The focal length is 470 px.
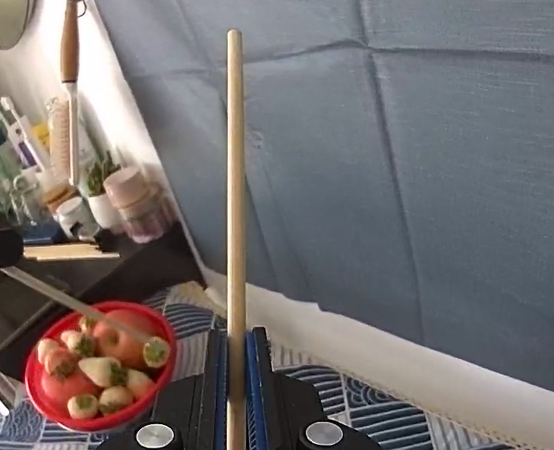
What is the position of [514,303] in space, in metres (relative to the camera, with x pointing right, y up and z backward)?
(0.200, -0.064, -0.352)

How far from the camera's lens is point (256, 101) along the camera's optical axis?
1.421 ft

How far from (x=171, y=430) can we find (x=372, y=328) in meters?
0.460

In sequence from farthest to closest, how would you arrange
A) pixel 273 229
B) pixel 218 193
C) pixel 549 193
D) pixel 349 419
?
pixel 218 193, pixel 273 229, pixel 349 419, pixel 549 193

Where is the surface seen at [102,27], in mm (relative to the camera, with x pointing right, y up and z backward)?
(-223, 261, -545)

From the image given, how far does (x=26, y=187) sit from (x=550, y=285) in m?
0.899

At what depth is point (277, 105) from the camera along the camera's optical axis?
0.417 m

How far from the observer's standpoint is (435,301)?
419 millimetres

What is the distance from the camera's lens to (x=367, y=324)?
1.700 ft

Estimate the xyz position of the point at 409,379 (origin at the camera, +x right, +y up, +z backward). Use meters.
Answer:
(0.138, -0.157, -0.449)

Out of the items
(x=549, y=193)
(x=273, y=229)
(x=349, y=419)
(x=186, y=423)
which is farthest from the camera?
(x=273, y=229)

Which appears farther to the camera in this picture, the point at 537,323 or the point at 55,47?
the point at 55,47

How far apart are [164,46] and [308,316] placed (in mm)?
361

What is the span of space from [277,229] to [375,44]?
0.869ft

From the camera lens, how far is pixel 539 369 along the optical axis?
36.7 centimetres

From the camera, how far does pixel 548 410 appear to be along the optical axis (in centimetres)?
36.3

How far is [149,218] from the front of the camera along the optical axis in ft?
2.197

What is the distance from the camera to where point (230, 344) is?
0.118 m

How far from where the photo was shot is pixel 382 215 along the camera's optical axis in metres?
0.405

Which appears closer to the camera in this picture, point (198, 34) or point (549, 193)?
point (549, 193)

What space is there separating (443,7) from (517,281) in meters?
0.214

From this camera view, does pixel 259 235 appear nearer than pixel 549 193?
No

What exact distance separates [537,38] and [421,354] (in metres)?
0.338
